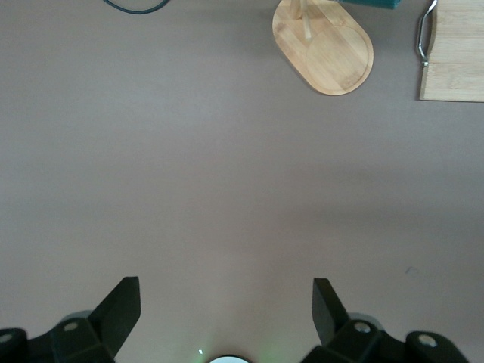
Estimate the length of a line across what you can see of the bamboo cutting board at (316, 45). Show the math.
Real size ≈ 13.7 cm
Edges: (295, 67), (349, 15)
Apparent size = √((349 − 295)² + (67 − 15)²) = 75 px
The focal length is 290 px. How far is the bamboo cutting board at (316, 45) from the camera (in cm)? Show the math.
Distance = focal length × real size / apparent size = 290 × 13.7 / 75 = 53.0 cm
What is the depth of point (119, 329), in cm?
12.7
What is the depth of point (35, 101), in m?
0.63
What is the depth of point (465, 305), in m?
0.64
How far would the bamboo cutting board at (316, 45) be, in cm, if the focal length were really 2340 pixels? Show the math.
Distance = focal length × real size / apparent size = 2340 × 13.7 / 75 = 427.4 cm
